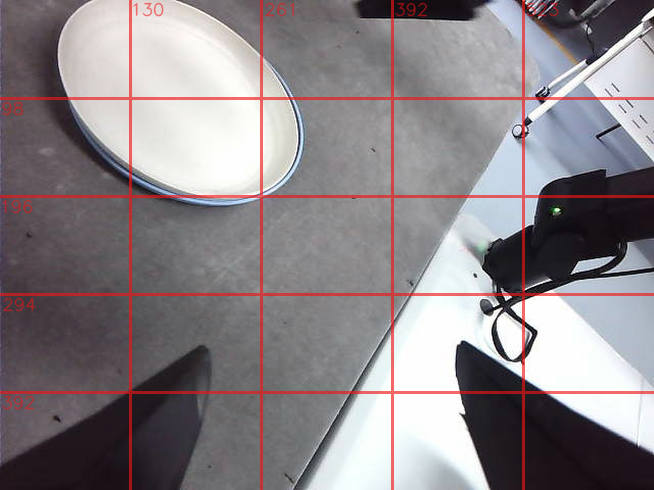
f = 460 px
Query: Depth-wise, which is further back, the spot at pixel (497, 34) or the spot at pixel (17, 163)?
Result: spot at pixel (497, 34)
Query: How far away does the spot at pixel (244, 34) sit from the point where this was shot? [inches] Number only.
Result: 19.6
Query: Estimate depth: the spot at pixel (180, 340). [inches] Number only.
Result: 13.2
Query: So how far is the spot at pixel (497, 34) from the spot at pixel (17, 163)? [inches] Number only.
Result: 30.3
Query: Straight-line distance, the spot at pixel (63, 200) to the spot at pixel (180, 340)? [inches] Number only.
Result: 5.1
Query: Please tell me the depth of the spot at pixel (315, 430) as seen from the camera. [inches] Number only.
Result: 14.1
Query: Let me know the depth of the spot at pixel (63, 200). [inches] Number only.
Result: 13.1
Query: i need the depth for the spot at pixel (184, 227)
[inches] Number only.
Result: 14.7
